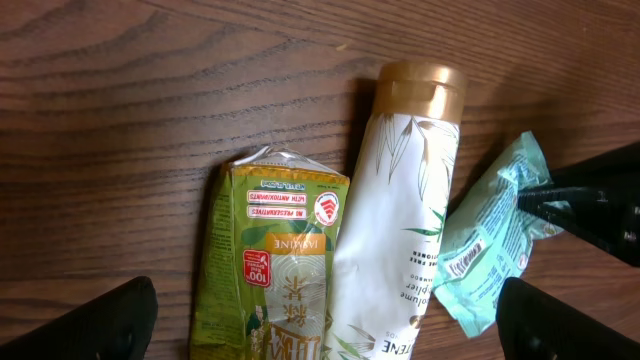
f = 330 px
Which sits in front relative to the camera, the point at x=176, y=233 or the point at x=262, y=206?
the point at x=262, y=206
Tell me how far into the scene the point at x=277, y=302 sits, measured from the camera. [inches]
5.2 inches
What's the camera depth reading for the point at x=270, y=260? [inches]
5.1 inches
How far away does the point at x=391, y=77 sit from the point where this was shot? [inches]
6.7 inches
Tell me the distance from the camera to the point at x=374, y=267. [inches]
6.5 inches
If I'm looking through this camera, how far away is the point at x=43, y=83? [inches]
5.3 inches
